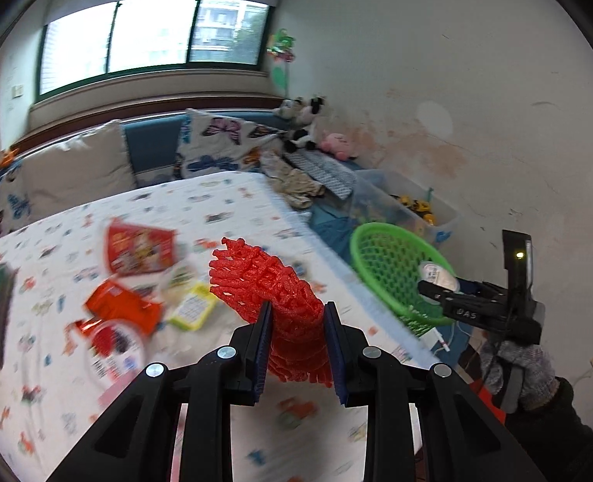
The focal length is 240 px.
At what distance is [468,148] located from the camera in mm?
754

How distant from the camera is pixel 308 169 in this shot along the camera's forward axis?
4.201ft

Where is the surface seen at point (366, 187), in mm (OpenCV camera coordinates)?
(285, -217, 925)

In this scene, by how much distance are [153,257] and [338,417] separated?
0.31 meters

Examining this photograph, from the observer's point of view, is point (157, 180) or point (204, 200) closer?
point (204, 200)

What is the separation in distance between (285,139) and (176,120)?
25.21 inches

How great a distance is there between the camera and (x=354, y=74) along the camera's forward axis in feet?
3.60

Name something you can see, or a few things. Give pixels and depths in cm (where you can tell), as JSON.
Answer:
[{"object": "red cup", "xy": [140, 248], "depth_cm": 27.3}, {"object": "yellow-labelled tub", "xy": [194, 305], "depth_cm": 22.9}, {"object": "green basket", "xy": [390, 268], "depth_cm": 57.2}, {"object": "red foam fruit net", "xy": [270, 291]}, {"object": "patterned sheet", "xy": [227, 202], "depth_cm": 49.8}]

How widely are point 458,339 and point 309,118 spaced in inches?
52.51

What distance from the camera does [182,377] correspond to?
0.215 ft

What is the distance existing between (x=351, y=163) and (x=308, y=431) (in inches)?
49.08

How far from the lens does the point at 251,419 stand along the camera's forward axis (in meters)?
0.19

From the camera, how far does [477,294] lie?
249mm

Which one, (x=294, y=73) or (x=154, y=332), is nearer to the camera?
(x=154, y=332)

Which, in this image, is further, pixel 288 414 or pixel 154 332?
pixel 154 332

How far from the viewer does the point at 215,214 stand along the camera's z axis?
17.88 inches

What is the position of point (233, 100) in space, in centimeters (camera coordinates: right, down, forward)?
(-42.7, -95.6, 138.6)

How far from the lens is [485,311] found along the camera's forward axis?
0.569 feet
